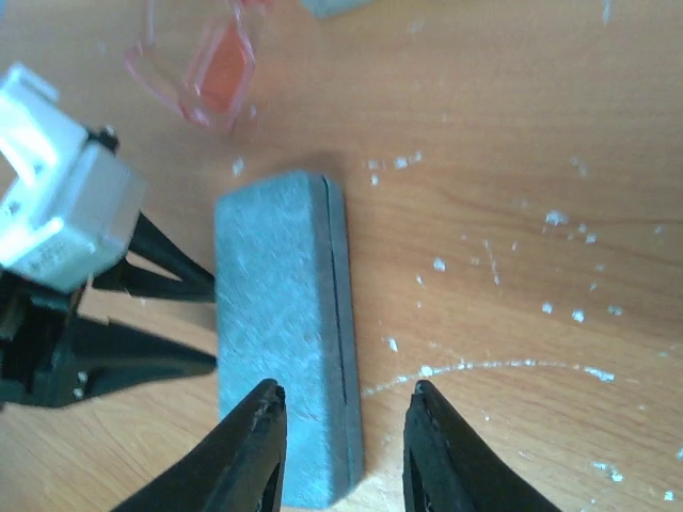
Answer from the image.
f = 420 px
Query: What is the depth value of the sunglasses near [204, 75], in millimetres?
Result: 309 millimetres
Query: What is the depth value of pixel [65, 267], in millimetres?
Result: 162 millimetres
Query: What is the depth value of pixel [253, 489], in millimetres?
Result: 74 millimetres
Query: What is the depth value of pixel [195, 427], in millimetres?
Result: 262 millimetres
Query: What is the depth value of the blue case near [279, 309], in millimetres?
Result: 205 millimetres
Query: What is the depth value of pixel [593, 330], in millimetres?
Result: 174 millimetres
